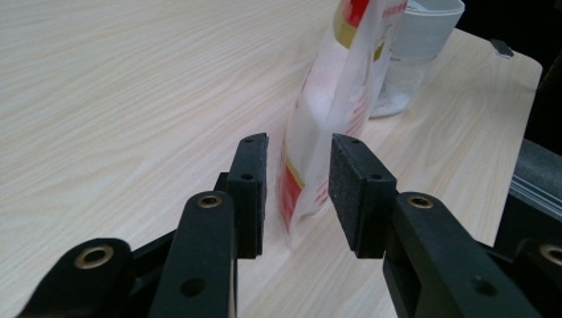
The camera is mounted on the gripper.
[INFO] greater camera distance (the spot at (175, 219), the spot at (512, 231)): the spot at (512, 231)
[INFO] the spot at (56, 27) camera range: 31.9 cm
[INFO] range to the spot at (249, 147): 10.0 cm
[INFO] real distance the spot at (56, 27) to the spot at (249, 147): 35.5 cm
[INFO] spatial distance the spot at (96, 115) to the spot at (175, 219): 12.5 cm
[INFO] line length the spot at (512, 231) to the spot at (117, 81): 43.6 cm
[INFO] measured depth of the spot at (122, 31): 33.1 cm
